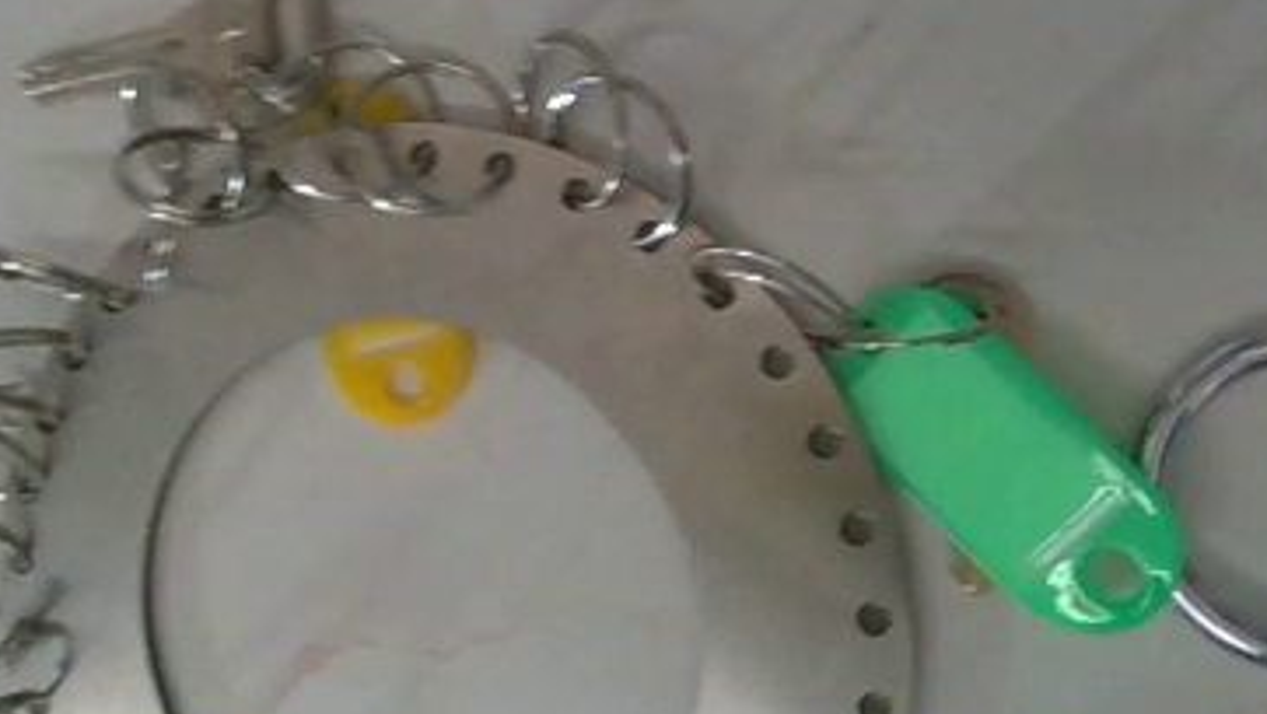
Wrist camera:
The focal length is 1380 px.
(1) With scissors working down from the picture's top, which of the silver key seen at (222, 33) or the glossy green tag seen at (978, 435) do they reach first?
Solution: the silver key
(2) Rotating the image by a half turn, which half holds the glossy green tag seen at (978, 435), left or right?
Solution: left
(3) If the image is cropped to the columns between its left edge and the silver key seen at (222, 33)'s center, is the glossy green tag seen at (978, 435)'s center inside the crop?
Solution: no
